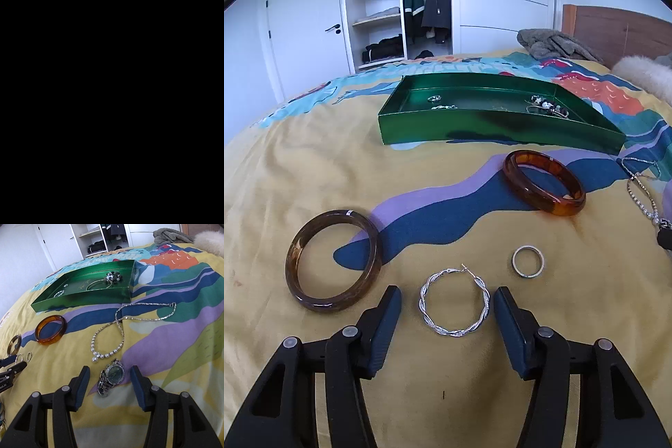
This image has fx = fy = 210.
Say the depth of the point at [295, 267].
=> I'd estimate 12.1 centimetres.
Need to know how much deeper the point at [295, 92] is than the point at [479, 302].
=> Close to 138.5 centimetres.
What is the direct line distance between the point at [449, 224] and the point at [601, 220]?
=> Roughly 12.4 centimetres.
